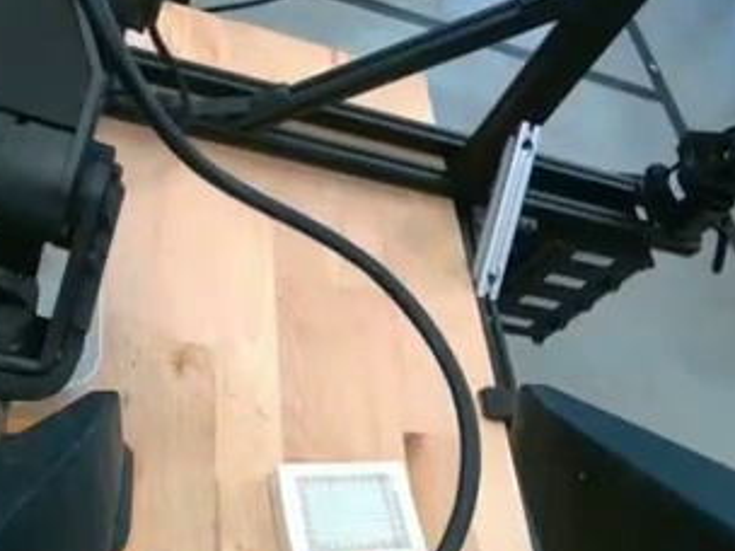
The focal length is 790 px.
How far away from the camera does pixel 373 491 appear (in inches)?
20.18

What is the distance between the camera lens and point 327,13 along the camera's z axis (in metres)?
2.44

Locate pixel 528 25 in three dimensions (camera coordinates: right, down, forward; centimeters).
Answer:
(11.7, -18.7, 61.3)

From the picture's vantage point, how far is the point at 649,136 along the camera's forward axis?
2867mm

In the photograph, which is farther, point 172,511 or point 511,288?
point 511,288

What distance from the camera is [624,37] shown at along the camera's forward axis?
3274 mm

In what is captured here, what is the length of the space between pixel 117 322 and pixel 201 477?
12.1cm

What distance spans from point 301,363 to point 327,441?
6.1cm

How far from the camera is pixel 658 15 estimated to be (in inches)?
139.14

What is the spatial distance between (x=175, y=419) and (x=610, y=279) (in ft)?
1.76

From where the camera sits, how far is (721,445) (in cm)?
206.7

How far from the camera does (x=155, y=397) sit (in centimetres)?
49.8

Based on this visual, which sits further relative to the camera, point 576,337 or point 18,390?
point 576,337

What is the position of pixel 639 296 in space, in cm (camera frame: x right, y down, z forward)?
(72.9, 5.7, 229.1)

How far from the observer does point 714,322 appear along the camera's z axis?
7.774 ft

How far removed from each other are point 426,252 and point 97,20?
0.50 meters

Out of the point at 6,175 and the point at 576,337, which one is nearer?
the point at 6,175

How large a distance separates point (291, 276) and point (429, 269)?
13.4cm

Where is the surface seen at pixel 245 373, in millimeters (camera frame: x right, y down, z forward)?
(-86, 68, 541)

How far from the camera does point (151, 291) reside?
543mm

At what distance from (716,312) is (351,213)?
1.99 metres

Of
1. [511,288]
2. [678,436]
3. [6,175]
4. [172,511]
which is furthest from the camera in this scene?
[678,436]

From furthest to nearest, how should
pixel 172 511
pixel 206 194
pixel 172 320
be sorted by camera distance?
pixel 206 194, pixel 172 320, pixel 172 511
